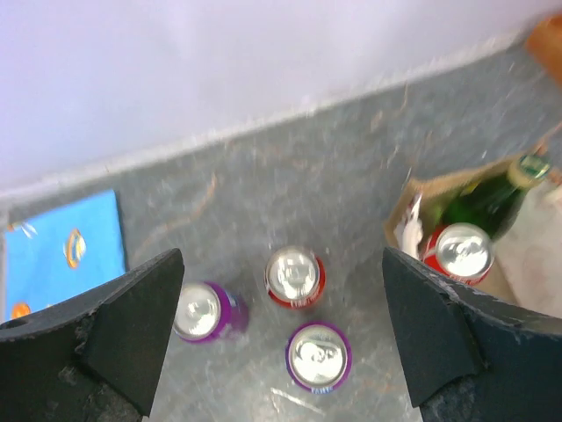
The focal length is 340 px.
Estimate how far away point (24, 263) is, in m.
0.499
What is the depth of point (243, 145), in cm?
54.1
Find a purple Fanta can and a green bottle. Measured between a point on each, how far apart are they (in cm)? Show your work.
Purple Fanta can: at (212, 314), depth ≈ 34.3 cm
Green bottle: at (488, 204), depth ≈ 33.9 cm
Offset in the image plane ≈ 29.7 cm
Depth offset = 34.3 - 33.9 = 0.4 cm
Straight-line distance = √(offset in the image plane² + depth offset²) = √(29.7² + 0.4²) = 29.7 cm
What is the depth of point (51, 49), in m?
0.364
